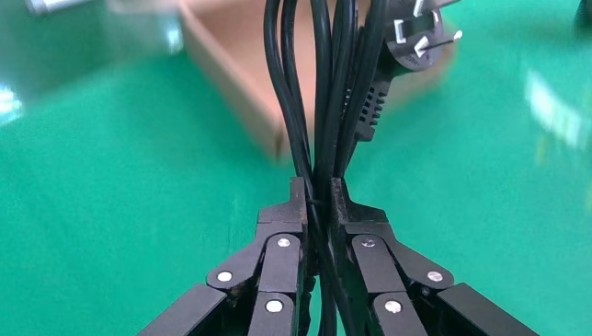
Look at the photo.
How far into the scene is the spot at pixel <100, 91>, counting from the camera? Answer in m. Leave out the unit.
0.405
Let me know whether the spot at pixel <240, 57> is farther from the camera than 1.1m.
Nope.
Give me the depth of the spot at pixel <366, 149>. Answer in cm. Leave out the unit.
41.0
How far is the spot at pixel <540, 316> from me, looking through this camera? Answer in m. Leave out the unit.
0.338
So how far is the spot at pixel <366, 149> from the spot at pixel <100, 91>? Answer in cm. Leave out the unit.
27.4
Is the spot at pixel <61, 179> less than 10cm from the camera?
Nope.
